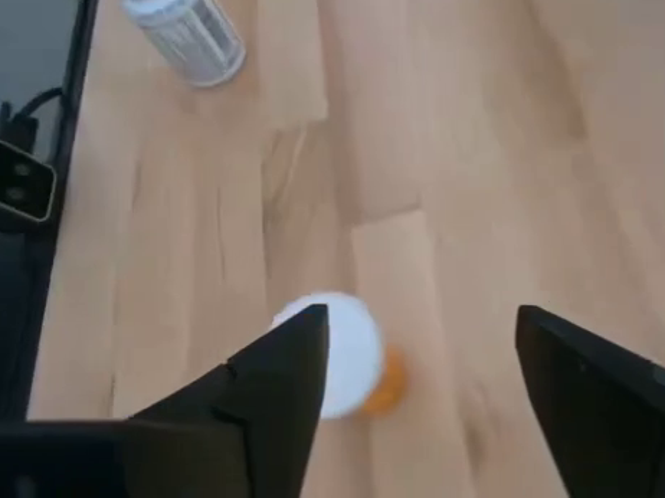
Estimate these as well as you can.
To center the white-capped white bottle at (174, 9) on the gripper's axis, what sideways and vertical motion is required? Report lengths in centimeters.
13.2 centimeters left / 8.8 centimeters up
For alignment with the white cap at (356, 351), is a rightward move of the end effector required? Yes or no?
no
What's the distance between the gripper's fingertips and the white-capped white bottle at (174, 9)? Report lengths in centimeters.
25.8 centimeters
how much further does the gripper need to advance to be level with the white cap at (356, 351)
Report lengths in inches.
1.7 inches
